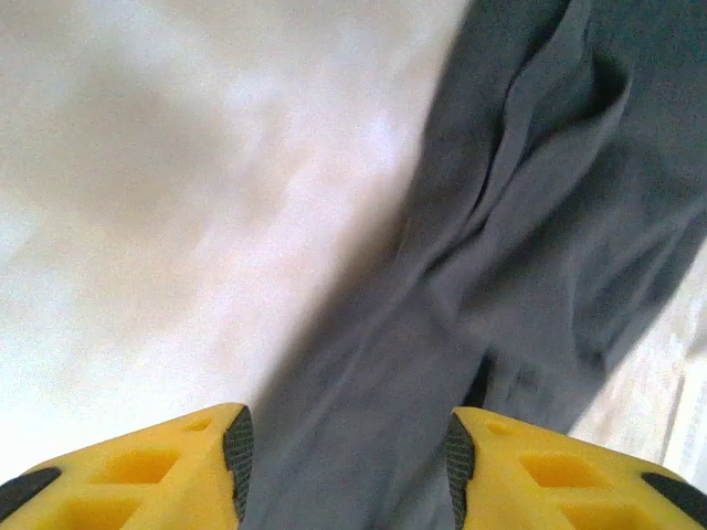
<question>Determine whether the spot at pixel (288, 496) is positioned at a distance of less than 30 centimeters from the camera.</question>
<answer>Yes.</answer>
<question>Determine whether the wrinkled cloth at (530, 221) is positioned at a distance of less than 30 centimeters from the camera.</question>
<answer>Yes.</answer>
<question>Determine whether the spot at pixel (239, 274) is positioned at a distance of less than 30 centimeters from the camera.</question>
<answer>Yes.</answer>
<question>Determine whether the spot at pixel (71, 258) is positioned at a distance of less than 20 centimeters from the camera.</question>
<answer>Yes.</answer>
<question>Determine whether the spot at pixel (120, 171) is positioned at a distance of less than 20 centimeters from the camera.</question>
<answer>Yes.</answer>
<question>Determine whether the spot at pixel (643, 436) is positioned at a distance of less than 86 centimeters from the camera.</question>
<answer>Yes.</answer>
